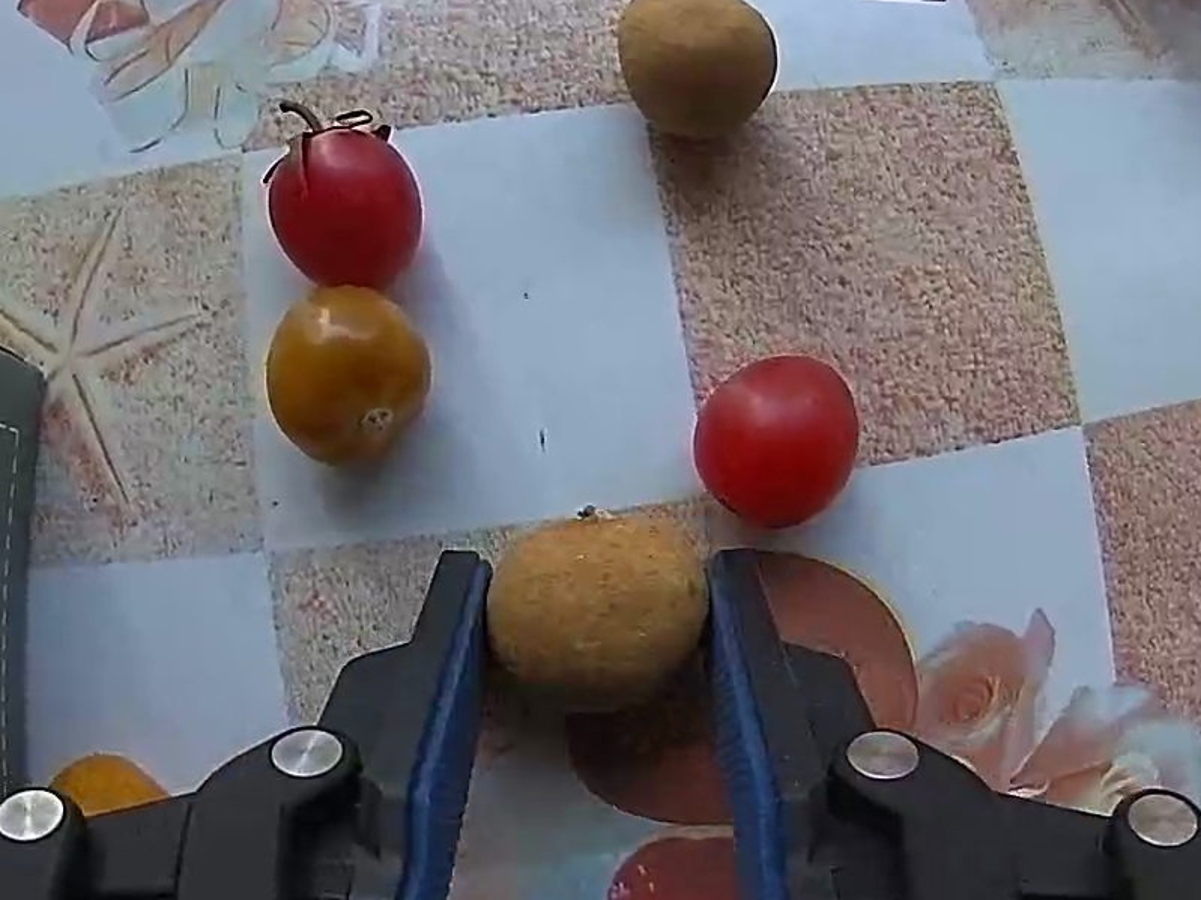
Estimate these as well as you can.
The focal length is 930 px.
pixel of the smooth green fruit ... Not in frame
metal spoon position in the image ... Not in frame
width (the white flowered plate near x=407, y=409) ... Not found
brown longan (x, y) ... x=598, y=615
